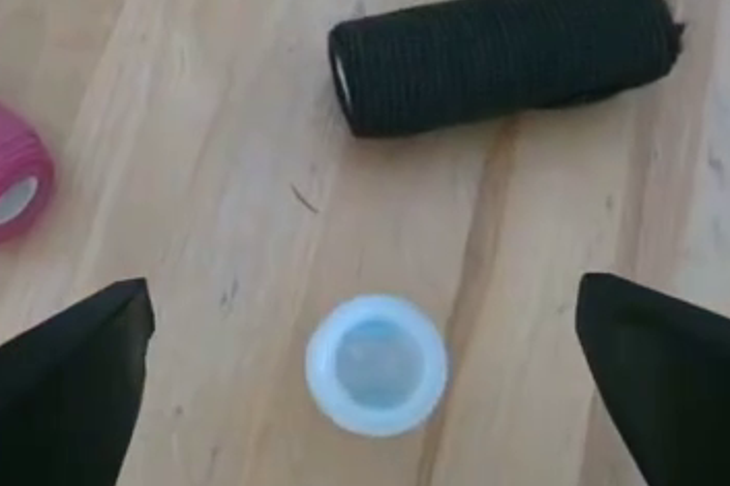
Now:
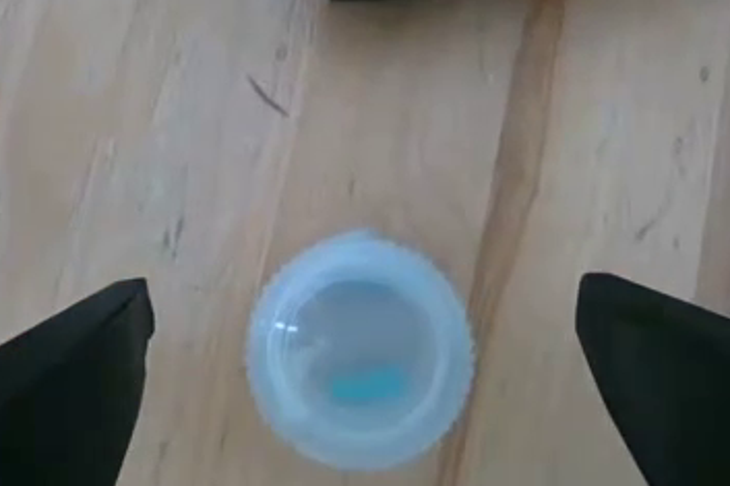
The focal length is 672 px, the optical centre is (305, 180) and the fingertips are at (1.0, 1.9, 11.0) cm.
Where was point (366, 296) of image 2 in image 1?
[379, 334]
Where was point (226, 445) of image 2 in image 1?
[261, 451]
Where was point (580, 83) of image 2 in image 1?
[523, 204]
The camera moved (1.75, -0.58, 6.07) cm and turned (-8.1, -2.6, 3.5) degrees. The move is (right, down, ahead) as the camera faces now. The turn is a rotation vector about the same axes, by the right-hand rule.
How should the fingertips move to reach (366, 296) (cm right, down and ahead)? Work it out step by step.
Same point in image 1: (379, 334)
Lens distortion: small
With the camera's turn undone = (379, 334) rotated by (8.1, 2.6, -3.5) degrees = (414, 232)
Parallax in y = 232 - 296 = -64 px
Pixels from centre = 232 - 180 = 52 px
Depth = (focal length * move down - pixels from centre * move ahead) / parallax = (672 * (-0.58) - 52 * 6.07) / (-64) = (-389.76 - 315.64) / (-64) = -705.4 / (-64) = 11.0 cm
Right of the camera = (x - centre x) * depth / focal length = (366 - 305) * 11.0 / 672 = 1.0 cm
Down from the camera = (y - centre y) * depth / focal length = (296 - 180) * 11.0 / 672 = 1.9 cm
Offset = (right, down, depth) - fingertips = (1.0, 1.9, 11.0) - (1.0, 1.9, 11.0) = (0.0, 0.0, 0.0) cm
Between the fingers? yes
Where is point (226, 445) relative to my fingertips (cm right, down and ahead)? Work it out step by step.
Same point in image 1: (261, 451)
Lens distortion: small
With the camera's turn undone = (261, 451) rotated by (8.1, 2.6, -3.5) degrees = (306, 347)
Parallax in y = 347 - 445 = -98 px
Pixels from centre = 347 - 180 = 167 px
Depth = (focal length * move down - pixels from centre * move ahead) / parallax = (672 * (-0.58) - 167 * 6.07) / (-98) = (-389.76 - 1013.69) / (-98) = -1403.45 / (-98) = 14.3 cm
Right of the camera = (x - centre x) * depth / focal length = (226 - 305) * 14.3 / 672 = -1.7 cm
Down from the camera = (y - centre y) * depth / focal length = (445 - 180) * 14.3 / 672 = 5.6 cm
Offset = (right, down, depth) - fingertips = (-1.7, 5.6, 14.3) - (1.0, 1.9, 11.0) = (-2.7, 3.7, 3.3) cm
Between the fingers? no
